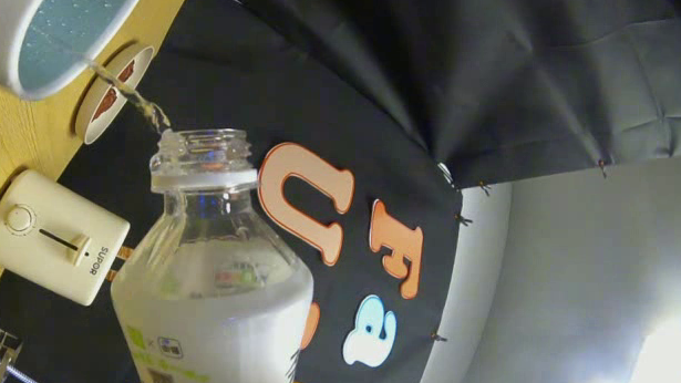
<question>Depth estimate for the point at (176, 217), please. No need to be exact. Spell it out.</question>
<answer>Nine centimetres</answer>
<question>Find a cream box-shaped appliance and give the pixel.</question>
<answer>(54, 236)</answer>
